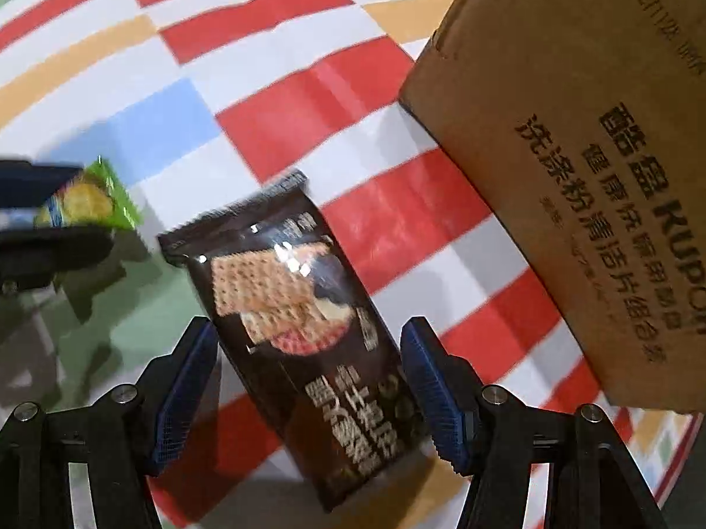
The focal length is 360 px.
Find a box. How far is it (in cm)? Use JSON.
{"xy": [594, 85], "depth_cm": 8.2}
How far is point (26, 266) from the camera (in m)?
0.077
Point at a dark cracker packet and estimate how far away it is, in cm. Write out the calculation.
Position in the image: (308, 344)
Opposite edges: (239, 375), (372, 305)
Span in the image = √((372 - 239)² + (375 - 305)²) = 150 px
Physical span ≈ 5.3 cm
Distance = focal length × physical span / span in the image = 360 × 5.3 / 150 = 12.7 cm
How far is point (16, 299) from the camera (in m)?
0.117
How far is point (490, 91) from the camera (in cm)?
12.3
